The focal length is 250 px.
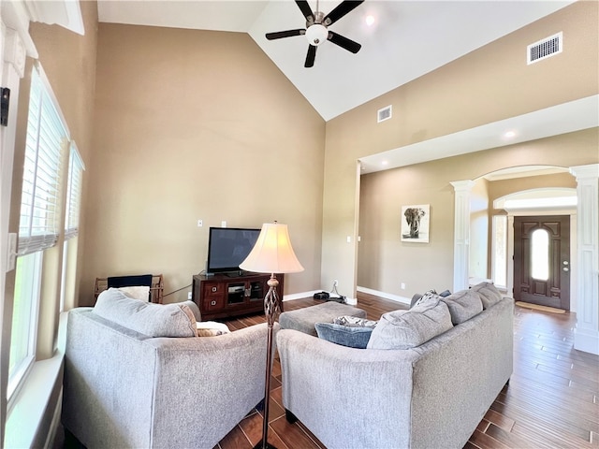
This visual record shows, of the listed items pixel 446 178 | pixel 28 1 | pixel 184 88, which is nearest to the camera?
pixel 28 1

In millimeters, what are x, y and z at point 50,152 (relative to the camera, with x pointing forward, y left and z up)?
(1394, 1390, 399)

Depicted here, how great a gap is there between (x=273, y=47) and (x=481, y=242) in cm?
563

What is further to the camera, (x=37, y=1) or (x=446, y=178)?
(x=446, y=178)

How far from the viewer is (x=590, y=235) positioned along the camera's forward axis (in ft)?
9.77

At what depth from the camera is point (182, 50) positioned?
3.72m

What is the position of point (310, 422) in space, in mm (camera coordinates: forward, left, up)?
(1552, -67, -1229)

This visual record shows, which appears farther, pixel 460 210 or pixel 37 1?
pixel 460 210

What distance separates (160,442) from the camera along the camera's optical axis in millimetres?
1145

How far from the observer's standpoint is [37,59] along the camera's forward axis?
105 centimetres

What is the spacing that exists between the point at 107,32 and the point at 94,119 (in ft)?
3.84

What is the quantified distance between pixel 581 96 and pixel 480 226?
3.25 meters

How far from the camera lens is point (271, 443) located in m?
1.57

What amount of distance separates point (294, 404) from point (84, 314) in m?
1.43

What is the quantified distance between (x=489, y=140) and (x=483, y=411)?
347 cm

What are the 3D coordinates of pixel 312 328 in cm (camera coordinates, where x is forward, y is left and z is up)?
(225, -11, -94)

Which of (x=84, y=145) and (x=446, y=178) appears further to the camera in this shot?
(x=446, y=178)

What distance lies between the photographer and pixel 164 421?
1.15 metres

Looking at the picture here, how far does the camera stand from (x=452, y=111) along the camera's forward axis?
3.43 metres

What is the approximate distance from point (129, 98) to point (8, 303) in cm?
339

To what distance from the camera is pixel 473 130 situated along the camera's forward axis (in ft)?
10.8

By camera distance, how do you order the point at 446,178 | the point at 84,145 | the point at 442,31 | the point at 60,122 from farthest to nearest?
1. the point at 446,178
2. the point at 442,31
3. the point at 84,145
4. the point at 60,122

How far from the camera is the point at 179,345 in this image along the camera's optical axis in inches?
47.2
